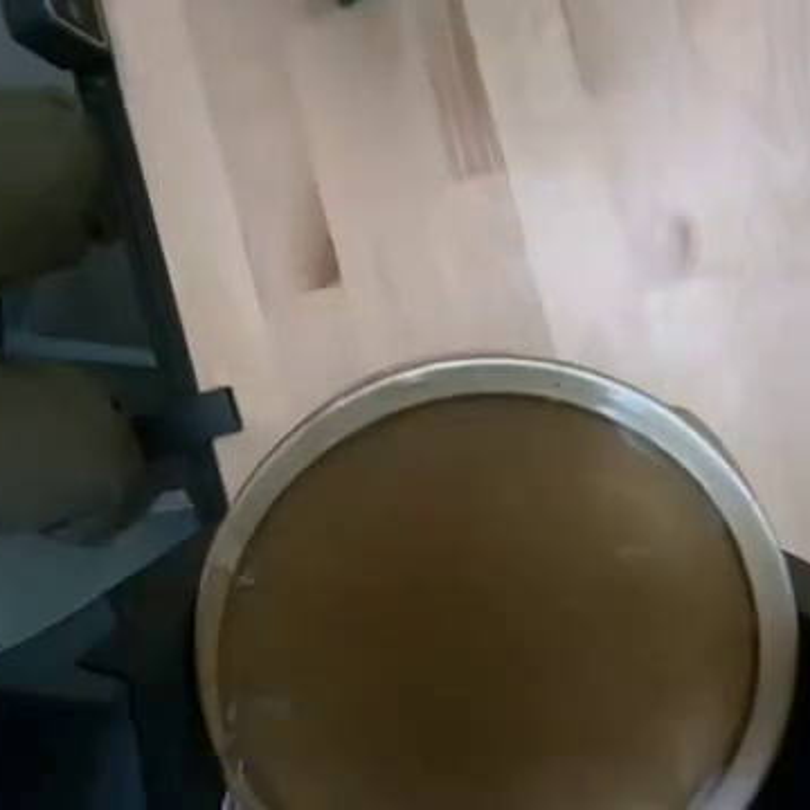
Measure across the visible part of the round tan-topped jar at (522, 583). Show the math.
Actual size: about 6.1 cm
Opposite edges: (201, 583), (790, 583)
Apparent size = 790 - 201 = 589 px
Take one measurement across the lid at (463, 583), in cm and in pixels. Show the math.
Actual size: about 6.1 cm
Opposite edges: (201, 583), (790, 583)
Apparent size = 790 - 201 = 589 px
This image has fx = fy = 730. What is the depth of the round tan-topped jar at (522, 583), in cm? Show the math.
Distance from the camera = focal length * actual size / apparent size = 730 * 6.1 / 589 = 7.6 cm
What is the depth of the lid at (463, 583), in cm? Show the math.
Distance from the camera = focal length * actual size / apparent size = 730 * 6.1 / 589 = 7.6 cm
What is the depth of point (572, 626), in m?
0.073
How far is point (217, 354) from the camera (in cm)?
39.1
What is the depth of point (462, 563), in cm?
7.4
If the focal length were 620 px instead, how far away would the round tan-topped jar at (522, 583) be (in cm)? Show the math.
Distance from the camera = focal length * actual size / apparent size = 620 * 6.1 / 589 = 6.4 cm
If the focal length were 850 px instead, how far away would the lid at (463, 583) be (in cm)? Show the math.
Distance from the camera = focal length * actual size / apparent size = 850 * 6.1 / 589 = 8.8 cm
